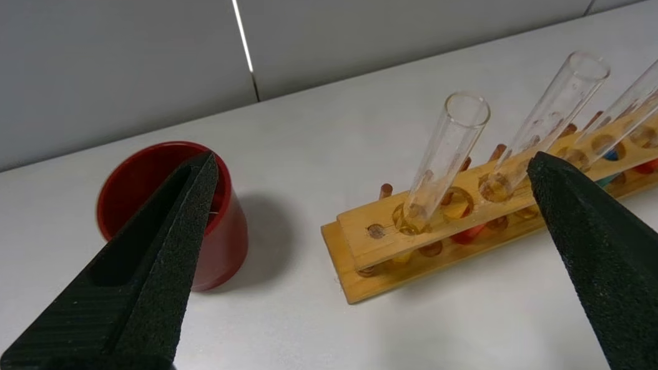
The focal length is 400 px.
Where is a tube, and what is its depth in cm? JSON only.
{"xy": [584, 72], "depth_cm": 17.0}
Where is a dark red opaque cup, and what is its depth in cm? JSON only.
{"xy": [134, 180], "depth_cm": 26.9}
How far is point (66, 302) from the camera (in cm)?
7.2
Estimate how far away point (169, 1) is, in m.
0.300
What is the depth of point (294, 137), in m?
0.382
